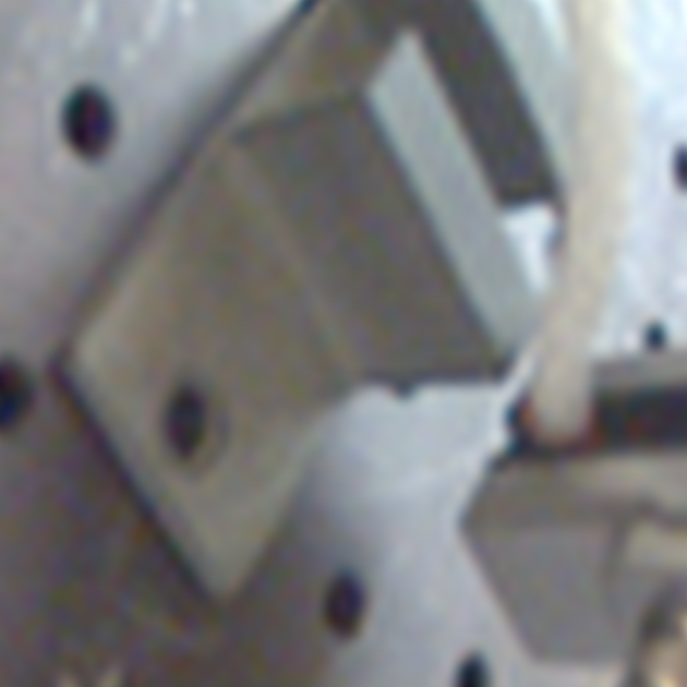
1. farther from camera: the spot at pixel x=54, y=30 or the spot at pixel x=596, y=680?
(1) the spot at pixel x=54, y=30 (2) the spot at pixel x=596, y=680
2
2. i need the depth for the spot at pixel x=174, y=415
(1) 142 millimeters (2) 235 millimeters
1
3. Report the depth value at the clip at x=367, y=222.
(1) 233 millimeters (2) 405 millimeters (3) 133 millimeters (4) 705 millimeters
3
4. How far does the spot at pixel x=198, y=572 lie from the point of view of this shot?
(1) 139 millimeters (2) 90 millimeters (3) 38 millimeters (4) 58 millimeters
1
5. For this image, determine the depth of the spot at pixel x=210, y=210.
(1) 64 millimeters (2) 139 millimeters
2
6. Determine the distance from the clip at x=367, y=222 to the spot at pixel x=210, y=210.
18 millimeters.
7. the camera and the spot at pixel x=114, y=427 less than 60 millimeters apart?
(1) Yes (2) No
2
